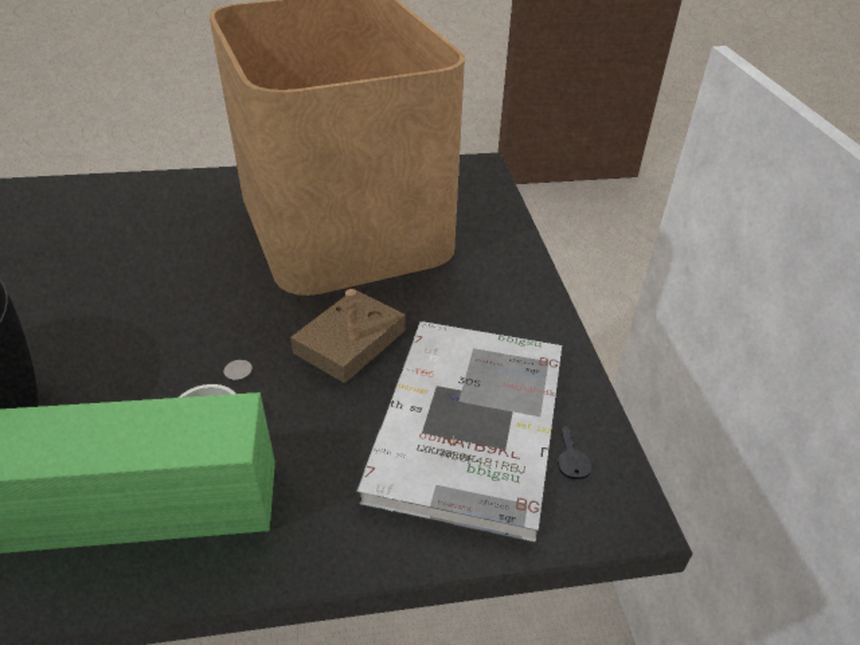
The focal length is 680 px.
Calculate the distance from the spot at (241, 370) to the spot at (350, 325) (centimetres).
11 cm
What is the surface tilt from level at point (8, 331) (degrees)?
88 degrees
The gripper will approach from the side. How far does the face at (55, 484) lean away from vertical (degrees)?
1 degree
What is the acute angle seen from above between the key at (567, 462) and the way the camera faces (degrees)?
3 degrees
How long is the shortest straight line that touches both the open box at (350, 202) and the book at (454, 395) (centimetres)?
9 cm
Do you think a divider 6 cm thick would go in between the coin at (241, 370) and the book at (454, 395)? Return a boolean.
true
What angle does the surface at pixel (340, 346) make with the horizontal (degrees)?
0 degrees
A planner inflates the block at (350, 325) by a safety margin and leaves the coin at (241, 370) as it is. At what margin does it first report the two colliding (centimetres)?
4 cm
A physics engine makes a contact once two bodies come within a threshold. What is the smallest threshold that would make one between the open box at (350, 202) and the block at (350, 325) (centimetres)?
3 cm
